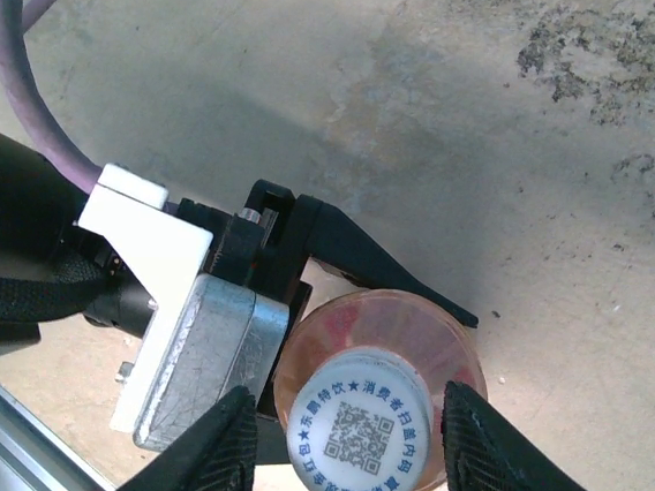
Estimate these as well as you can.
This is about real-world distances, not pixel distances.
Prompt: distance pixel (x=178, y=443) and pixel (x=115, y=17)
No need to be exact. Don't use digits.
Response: Thirty-eight centimetres

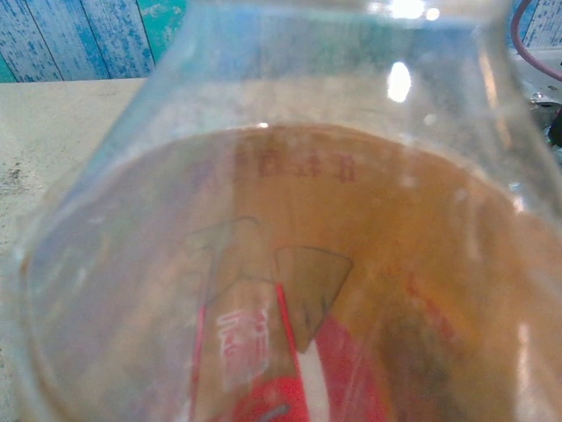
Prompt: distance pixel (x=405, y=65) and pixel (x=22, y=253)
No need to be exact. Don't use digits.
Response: Forty centimetres

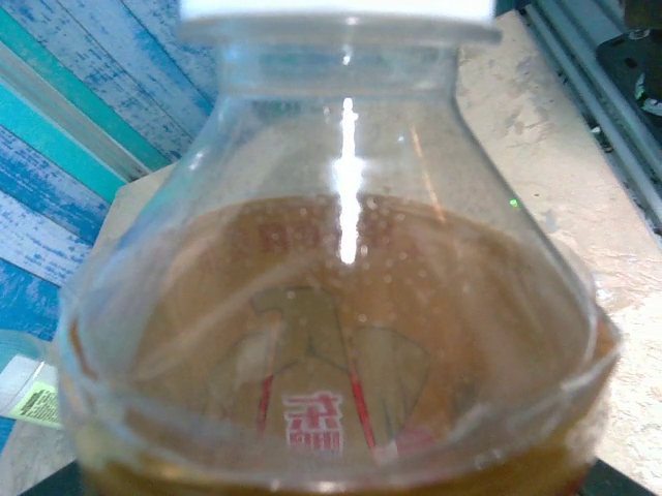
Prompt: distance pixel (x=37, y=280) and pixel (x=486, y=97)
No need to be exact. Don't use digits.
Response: Sixty-six centimetres

